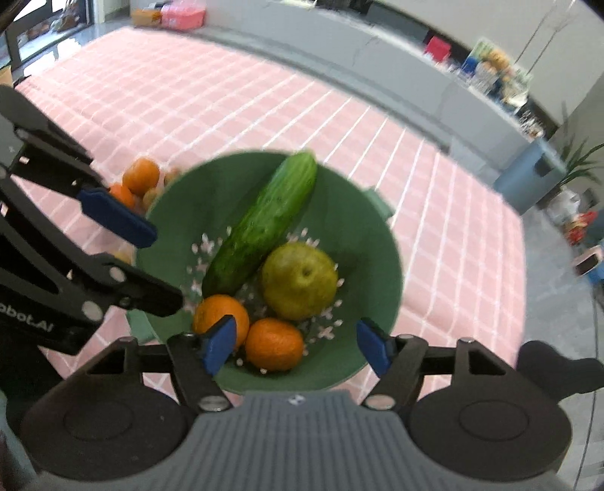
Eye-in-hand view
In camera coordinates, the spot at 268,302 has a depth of 22.1 centimetres.
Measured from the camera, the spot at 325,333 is 24.9 centimetres away.
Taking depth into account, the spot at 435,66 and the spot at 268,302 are 157.2 centimetres apart.
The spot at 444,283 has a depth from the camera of 31.4 centimetres.
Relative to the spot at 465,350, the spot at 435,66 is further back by 104.3 centimetres.
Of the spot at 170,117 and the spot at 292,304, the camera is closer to the spot at 292,304.
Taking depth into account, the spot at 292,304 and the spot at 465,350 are 14.2 centimetres apart.
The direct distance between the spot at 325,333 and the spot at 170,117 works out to 35.4 centimetres.
